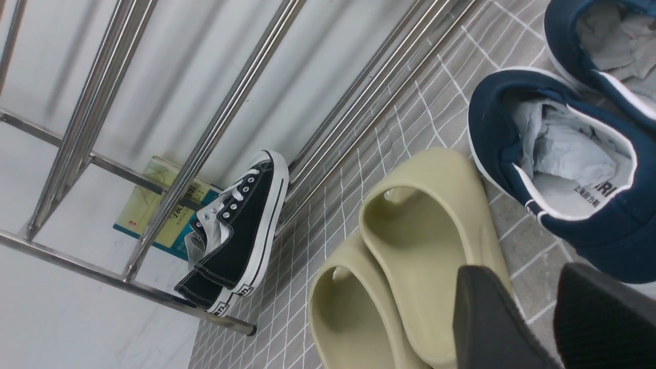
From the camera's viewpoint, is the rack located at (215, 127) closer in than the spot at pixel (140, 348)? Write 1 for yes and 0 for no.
1

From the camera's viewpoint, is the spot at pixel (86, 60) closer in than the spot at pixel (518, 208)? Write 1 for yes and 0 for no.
0

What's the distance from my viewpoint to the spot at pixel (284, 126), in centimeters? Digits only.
92

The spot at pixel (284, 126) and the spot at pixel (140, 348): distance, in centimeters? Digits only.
61

